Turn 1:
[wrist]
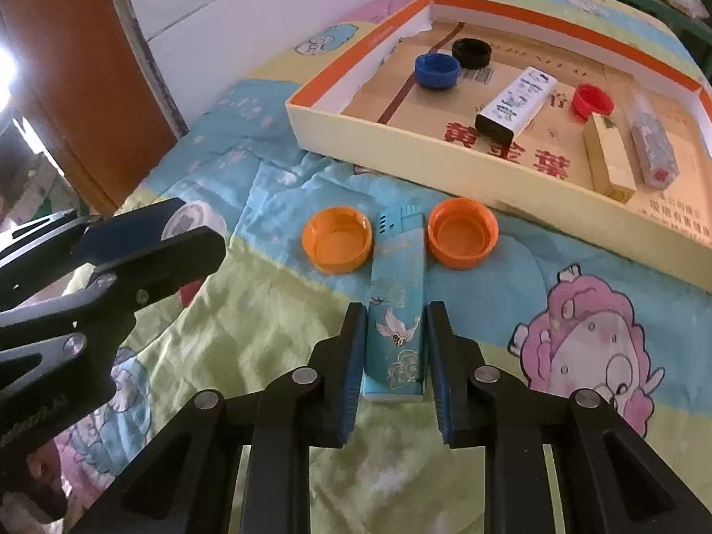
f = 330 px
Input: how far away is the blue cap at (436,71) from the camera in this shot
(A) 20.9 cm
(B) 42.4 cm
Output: (A)
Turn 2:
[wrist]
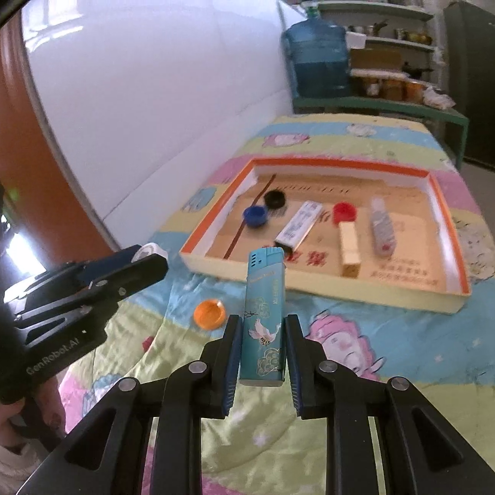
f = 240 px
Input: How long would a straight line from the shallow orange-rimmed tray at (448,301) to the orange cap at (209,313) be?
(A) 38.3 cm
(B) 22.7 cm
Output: (B)
